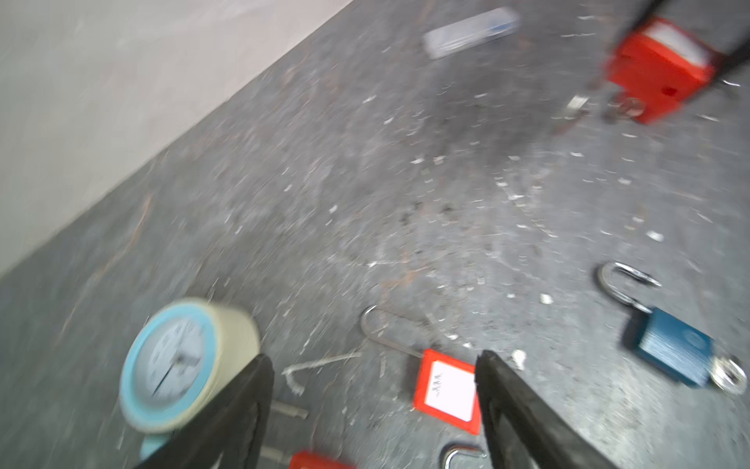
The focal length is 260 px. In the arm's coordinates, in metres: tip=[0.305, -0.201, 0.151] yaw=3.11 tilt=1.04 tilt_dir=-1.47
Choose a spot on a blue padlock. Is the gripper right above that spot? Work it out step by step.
Blue padlock: pixel (670, 344)
Spot straight below the gripper: (410, 387)
Offset right in the picture ~ 0.182 m
Offset up in the picture ~ 0.022 m
Picture right, in the arm's axes = (cos(yaw), sin(yaw)) = (cos(3.11), sin(3.11)) = (-1.000, 0.032)
Picture up, in the arm's axes = (-sin(yaw), cos(yaw)) = (-0.032, -1.000)
Move = offset right * picture right + offset up * picture up = 0.182 * (-1.000, 0.032) + 0.022 * (-0.032, -1.000) = (-0.183, -0.016) m
Target = tip + move = (0.305, -0.201) + (-0.183, -0.016) = (0.122, -0.217) m
Length of the move = sqrt((-0.183)**2 + (-0.016)**2) = 0.184 m
Lined up (within 0.02 m)? 0.184 >= 0.02, so no
